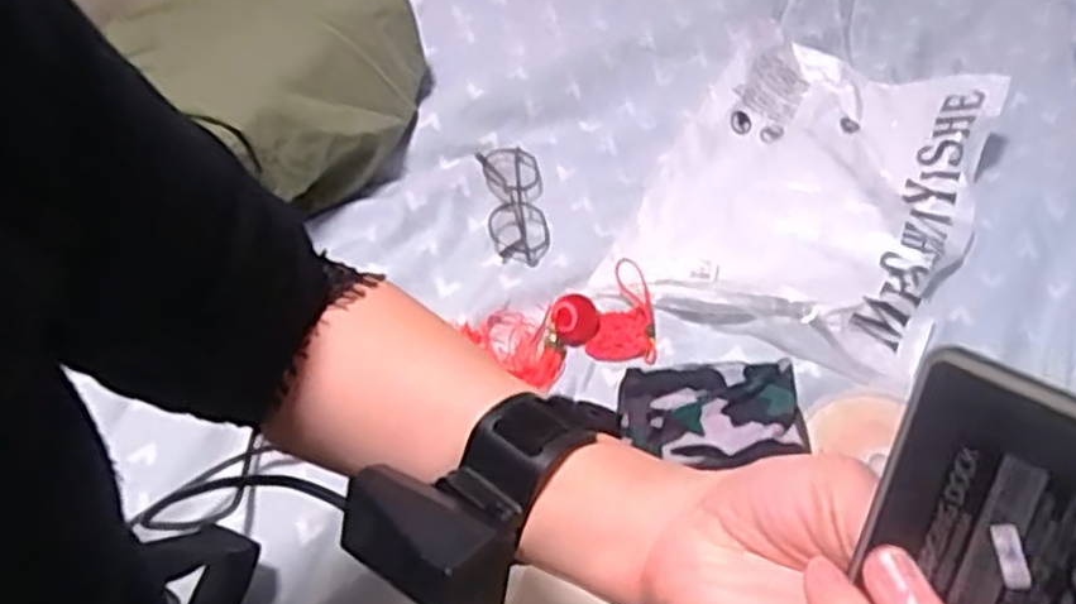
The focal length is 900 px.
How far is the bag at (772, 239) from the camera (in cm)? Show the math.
Edge pixels: (644, 193), (967, 247)
True size ≈ 29.1 cm
Apparent size = √((967 - 644)² + (247 - 193)²) = 327 px
Depth = focal length × true size / apparent size = 900 × 29.1 / 327 = 80.1 cm
